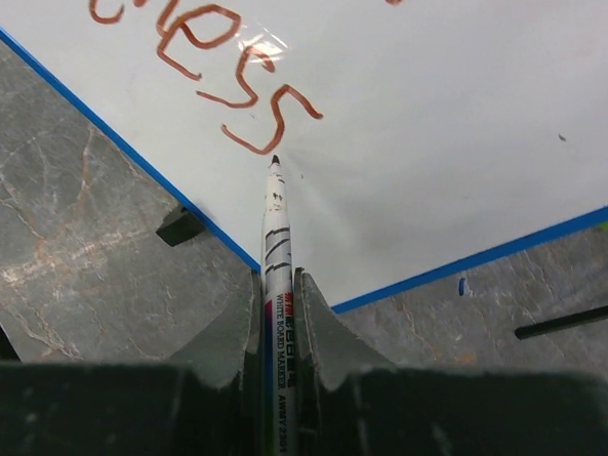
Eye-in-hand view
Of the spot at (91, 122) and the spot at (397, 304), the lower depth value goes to the spot at (91, 122).
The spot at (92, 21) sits 17.7 cm from the camera.
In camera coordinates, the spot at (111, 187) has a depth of 24.2 cm.
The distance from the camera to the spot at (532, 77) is 13.7 cm.
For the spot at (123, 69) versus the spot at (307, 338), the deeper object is the spot at (123, 69).
